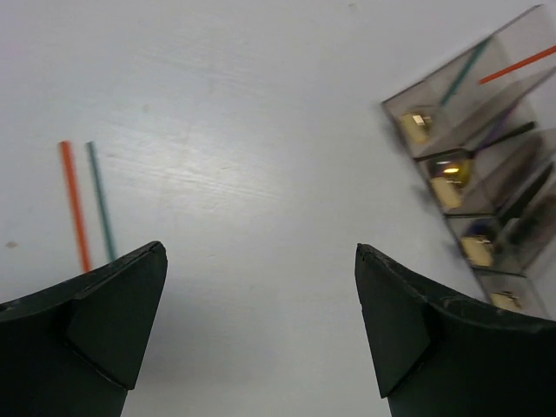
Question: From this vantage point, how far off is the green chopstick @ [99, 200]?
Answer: 0.285 meters

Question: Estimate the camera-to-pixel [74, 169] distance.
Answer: 0.280 meters

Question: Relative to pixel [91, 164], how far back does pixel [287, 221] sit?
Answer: 0.059 meters

